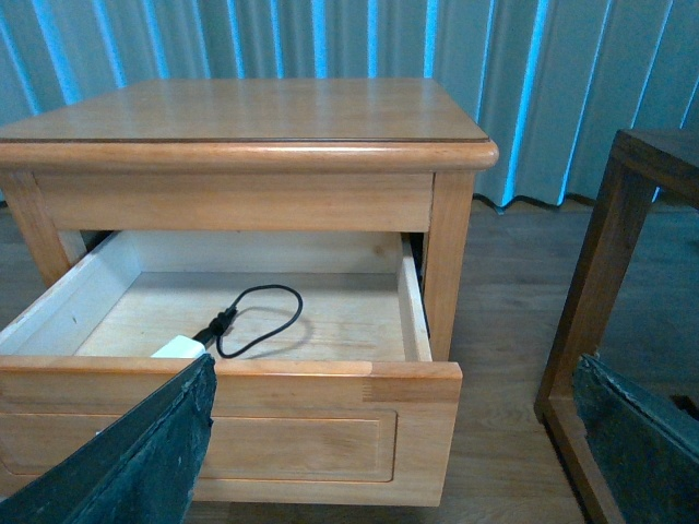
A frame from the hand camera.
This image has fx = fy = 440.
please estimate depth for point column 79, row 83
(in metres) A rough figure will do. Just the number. 1.18
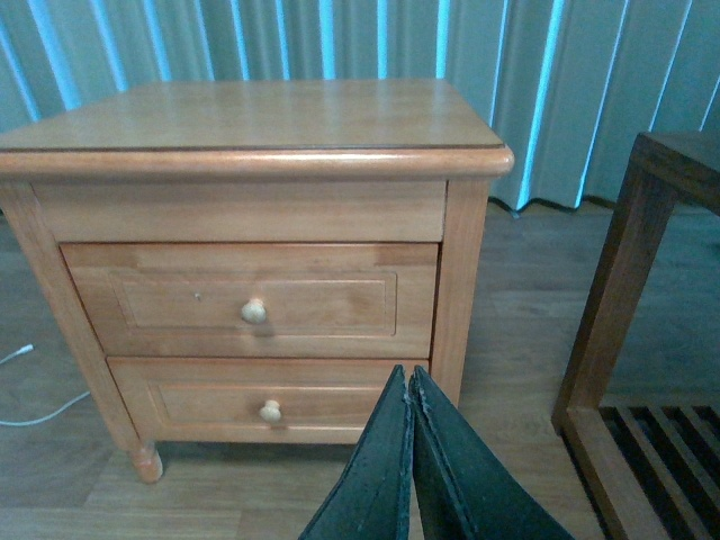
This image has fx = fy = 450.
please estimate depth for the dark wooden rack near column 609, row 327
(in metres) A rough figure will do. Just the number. 0.59
